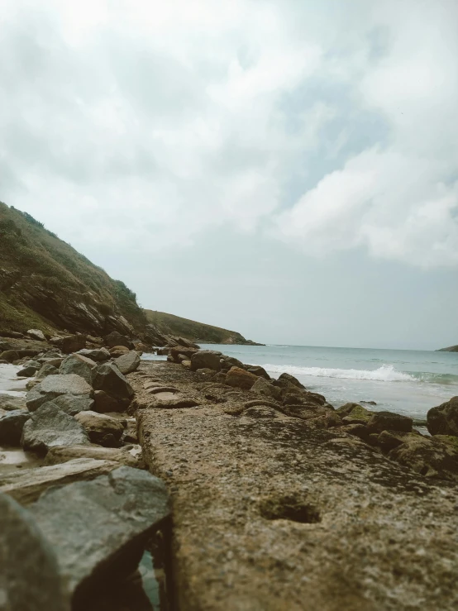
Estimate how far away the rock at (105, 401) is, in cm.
393.2
